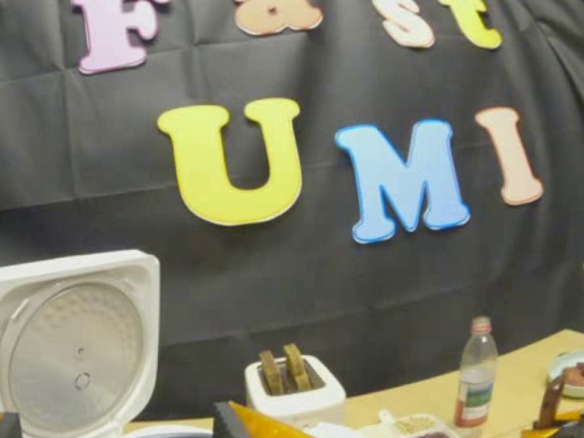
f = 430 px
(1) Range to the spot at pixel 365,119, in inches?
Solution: Approximately 41.5 inches
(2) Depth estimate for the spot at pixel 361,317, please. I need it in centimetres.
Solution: Approximately 99.9 centimetres
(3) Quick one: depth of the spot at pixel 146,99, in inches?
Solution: Approximately 38.6 inches
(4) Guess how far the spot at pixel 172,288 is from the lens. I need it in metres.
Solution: Approximately 0.930 metres
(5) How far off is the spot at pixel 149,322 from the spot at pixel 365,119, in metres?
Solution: Approximately 0.799 metres
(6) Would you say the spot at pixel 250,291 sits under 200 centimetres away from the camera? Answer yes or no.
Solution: Yes
